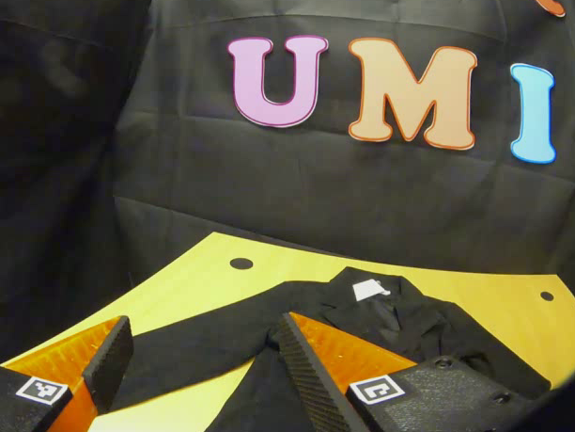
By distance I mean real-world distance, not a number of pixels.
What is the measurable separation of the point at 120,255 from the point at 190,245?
1.006ft

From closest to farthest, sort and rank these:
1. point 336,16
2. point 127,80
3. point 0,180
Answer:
point 0,180, point 336,16, point 127,80

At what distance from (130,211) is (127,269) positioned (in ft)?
0.955

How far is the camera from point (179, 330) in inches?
15.46

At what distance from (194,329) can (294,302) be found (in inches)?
7.30

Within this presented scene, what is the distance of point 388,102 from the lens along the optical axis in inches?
26.15

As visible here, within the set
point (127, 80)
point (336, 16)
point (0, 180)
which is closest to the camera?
point (0, 180)

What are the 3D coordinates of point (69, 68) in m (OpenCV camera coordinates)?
(-0.560, -0.442, 0.539)

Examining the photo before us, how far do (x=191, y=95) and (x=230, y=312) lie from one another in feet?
2.406

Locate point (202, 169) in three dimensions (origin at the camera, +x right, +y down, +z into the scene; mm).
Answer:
(-255, -157, 861)

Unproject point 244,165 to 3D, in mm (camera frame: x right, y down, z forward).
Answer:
(-119, -163, 825)

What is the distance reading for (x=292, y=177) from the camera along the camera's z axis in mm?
796

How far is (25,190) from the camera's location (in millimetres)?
513

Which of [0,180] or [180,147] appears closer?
[0,180]

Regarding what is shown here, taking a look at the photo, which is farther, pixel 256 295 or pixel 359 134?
pixel 359 134

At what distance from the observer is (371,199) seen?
2.458ft

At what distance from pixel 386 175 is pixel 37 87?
0.911 meters

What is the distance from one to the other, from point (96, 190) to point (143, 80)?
46.0cm

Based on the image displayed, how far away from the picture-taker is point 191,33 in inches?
30.02

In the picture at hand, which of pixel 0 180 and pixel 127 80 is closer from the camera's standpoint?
pixel 0 180

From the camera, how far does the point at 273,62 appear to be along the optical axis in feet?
2.383

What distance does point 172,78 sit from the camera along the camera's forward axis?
81.9 cm

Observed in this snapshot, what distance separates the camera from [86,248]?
788 mm
